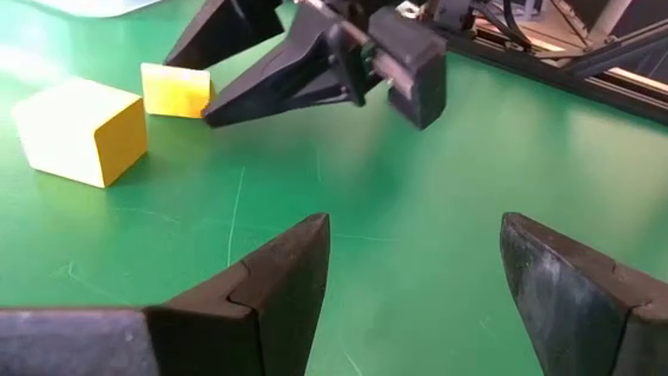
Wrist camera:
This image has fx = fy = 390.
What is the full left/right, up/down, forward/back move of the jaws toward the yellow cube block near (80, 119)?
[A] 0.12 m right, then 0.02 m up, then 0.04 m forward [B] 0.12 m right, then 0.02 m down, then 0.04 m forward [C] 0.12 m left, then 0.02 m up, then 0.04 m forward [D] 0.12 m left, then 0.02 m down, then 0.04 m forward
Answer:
[C] 0.12 m left, then 0.02 m up, then 0.04 m forward
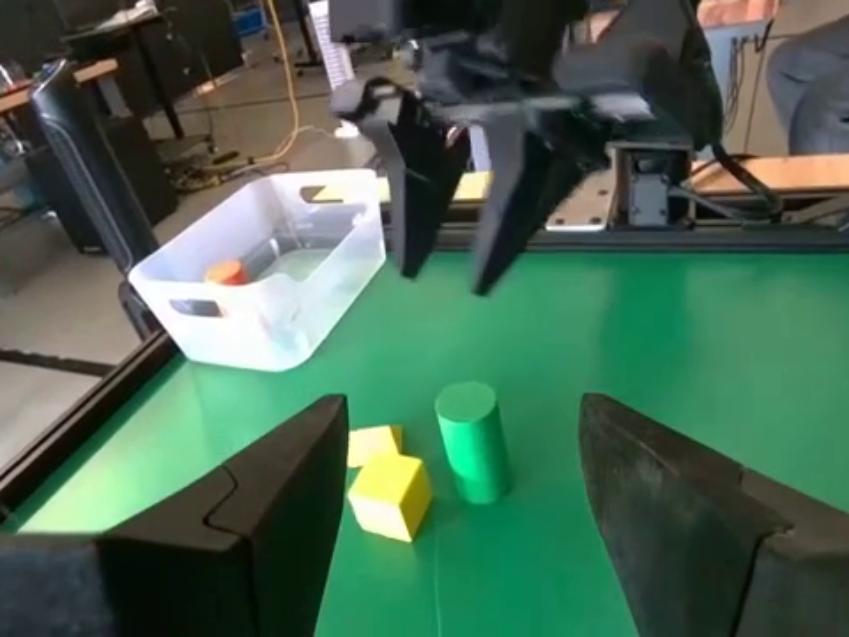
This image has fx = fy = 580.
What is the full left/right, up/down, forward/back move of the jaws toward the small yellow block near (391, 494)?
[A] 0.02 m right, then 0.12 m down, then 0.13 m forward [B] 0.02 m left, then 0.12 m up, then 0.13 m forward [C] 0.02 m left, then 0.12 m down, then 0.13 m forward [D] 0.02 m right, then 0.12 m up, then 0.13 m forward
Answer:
[C] 0.02 m left, then 0.12 m down, then 0.13 m forward
